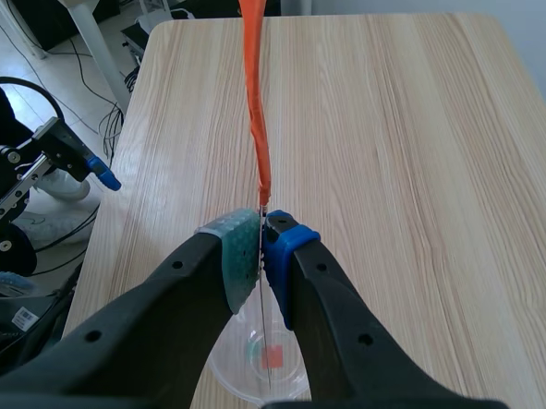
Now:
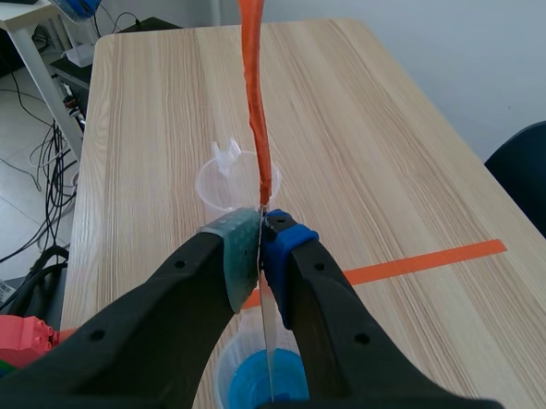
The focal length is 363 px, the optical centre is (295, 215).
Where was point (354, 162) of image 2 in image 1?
[450, 261]
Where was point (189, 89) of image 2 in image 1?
[247, 109]
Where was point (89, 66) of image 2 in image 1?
hidden
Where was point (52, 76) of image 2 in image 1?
[123, 43]
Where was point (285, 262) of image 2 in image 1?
on the gripper
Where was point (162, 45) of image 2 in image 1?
[225, 38]
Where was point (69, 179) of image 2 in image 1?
hidden
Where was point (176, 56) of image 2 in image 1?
[240, 56]
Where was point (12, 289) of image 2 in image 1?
[36, 316]
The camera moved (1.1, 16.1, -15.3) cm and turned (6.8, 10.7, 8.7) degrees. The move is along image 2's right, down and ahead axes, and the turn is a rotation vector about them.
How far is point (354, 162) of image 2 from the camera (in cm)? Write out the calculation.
Same point in image 1: (450, 261)
Lens distortion: small
Corrected for the turn = (450, 261) rotated by (-6.8, -10.7, -8.7) degrees = (385, 283)
Parallax in y = 283 - 162 = 121 px
Pixels from centre = 283 - 215 = 68 px
Depth = (focal length * move down - pixels from centre * move ahead) / parallax = (363 * 16.1 - 68 * (-15.3)) / 121 = (5844.3 - (-1040.4)) / 121 = 6884.7 / 121 = 56.9 cm
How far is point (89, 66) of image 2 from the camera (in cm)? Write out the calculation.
Same point in image 1: hidden, so can't triangulate
Depth by eye: about 116.2 cm
